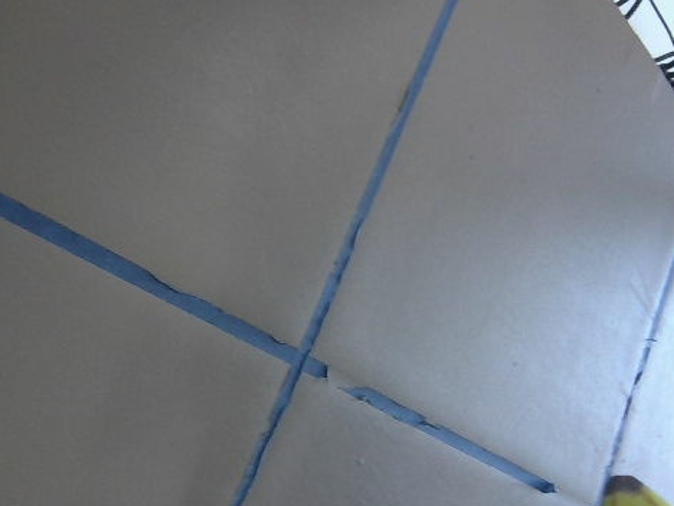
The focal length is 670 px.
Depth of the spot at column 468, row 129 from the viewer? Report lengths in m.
That's 0.489 metres.
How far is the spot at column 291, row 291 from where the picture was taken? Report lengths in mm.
Around 395 millimetres.
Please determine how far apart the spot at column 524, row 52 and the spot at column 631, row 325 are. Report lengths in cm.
That's roughly 29.0 centimetres.
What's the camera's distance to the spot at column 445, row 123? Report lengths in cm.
Roughly 47.3 centimetres from the viewpoint.
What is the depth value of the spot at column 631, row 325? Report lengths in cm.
Roughly 65.3 centimetres from the viewpoint.
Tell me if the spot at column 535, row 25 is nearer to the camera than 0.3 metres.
nope
